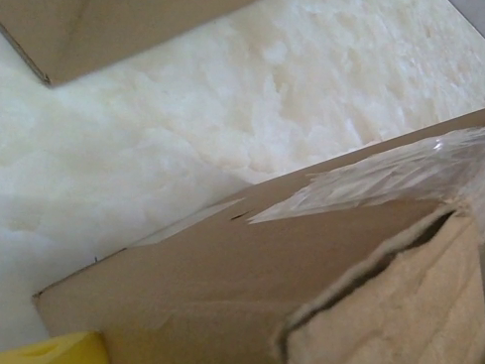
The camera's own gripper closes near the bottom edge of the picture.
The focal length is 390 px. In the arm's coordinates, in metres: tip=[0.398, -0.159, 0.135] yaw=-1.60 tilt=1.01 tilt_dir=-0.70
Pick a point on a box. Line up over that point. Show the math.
Box: at (74, 23)
Going straight down, the gripper lands at: (302, 354)
Gap right in the picture ≈ -0.049 m
Gap up in the picture ≈ 0.108 m
Picture right, in the arm's axes = (cos(yaw), sin(yaw)) = (cos(-1.60), sin(-1.60)) = (-0.029, -1.000)
Picture up, in the arm's axes = (-sin(yaw), cos(yaw)) = (1.000, -0.029)
Move = gap right × picture right + gap up × picture up = -0.049 × (-0.029, -1.000) + 0.108 × (1.000, -0.029) = (0.109, 0.046) m
New position = tip + move = (0.398, -0.159) + (0.109, 0.046) = (0.507, -0.113) m
Length of the move = √(0.109² + 0.046²) = 0.118 m
Lined up before moving (within 0.02 m)? 0.118 ≥ 0.02, so no
